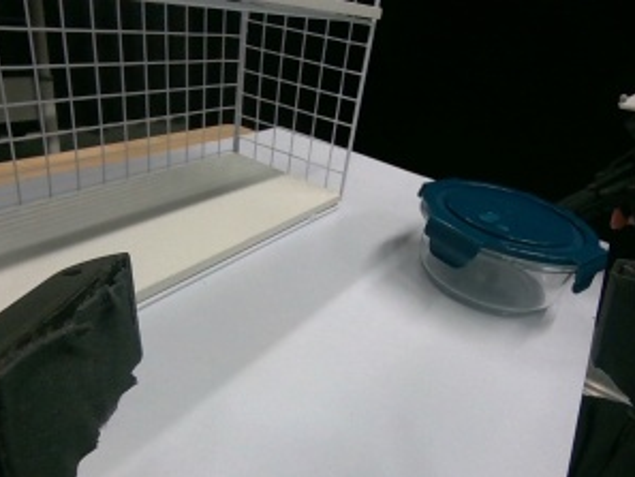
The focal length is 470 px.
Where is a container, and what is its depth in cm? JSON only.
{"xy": [509, 251], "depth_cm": 33.1}
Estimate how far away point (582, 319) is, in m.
0.39
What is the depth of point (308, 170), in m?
0.58
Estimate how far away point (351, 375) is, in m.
0.29
